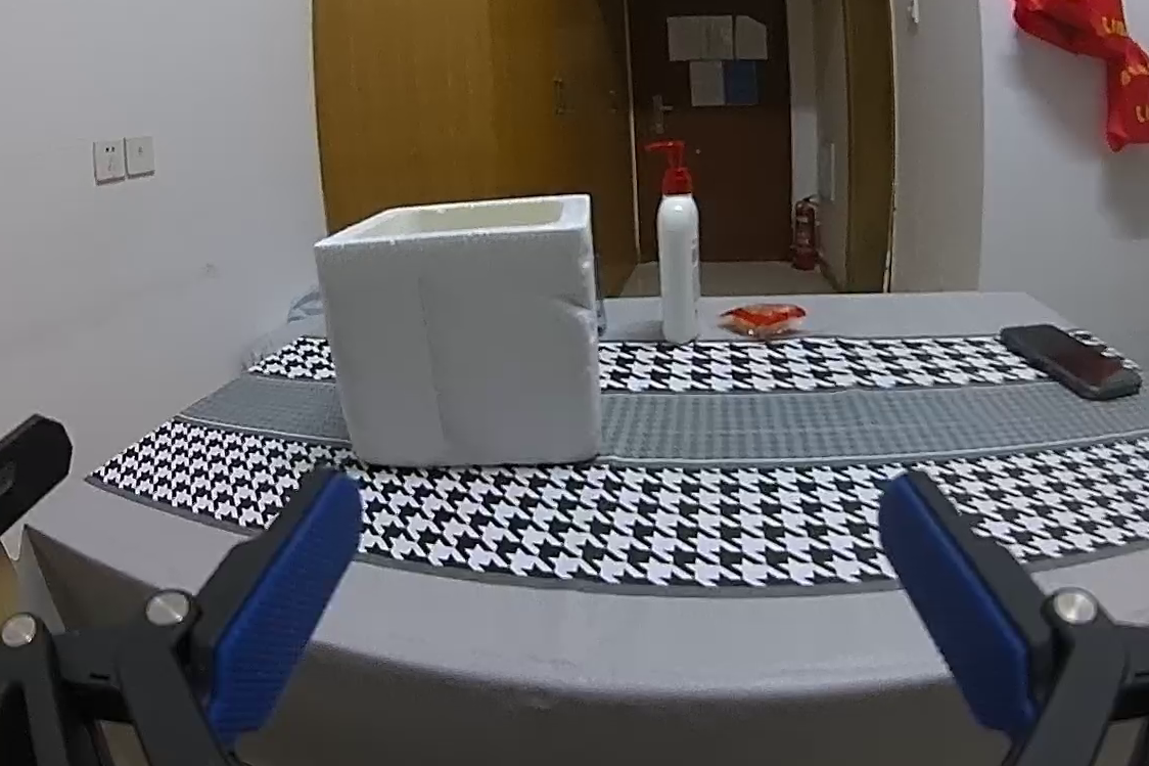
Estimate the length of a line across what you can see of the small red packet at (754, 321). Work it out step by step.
Actual size ≈ 8.2 cm
Edges: (723, 321), (799, 321)
Apparent size = 799 - 723 = 76 px
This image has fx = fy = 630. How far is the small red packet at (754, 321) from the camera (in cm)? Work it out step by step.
Distance = focal length × actual size / apparent size = 630 × 8.2 / 76 = 68.0 cm
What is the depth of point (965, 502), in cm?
32.4
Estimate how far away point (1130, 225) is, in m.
1.295
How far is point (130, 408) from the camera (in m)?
1.014
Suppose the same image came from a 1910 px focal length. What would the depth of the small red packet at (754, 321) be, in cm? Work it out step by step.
Distance = focal length × actual size / apparent size = 1910 × 8.2 / 76 = 206.1 cm
